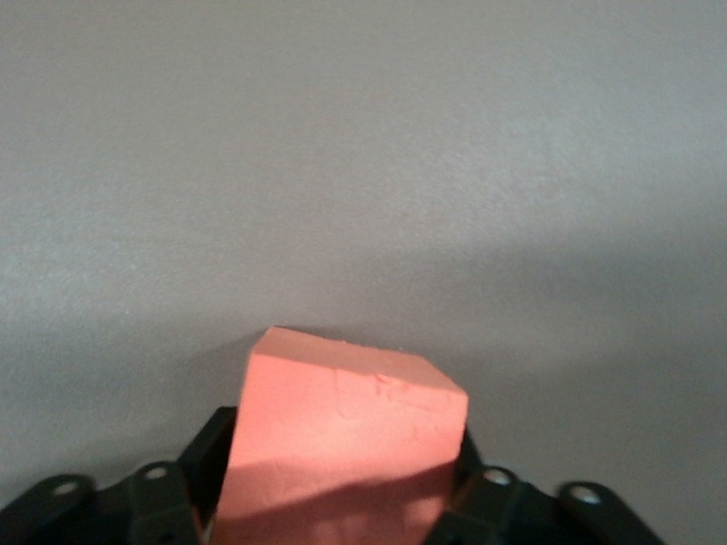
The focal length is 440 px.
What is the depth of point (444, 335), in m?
0.17
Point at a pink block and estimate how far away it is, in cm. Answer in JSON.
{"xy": [349, 432], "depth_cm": 11.6}
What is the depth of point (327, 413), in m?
0.12
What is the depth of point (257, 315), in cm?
16.3
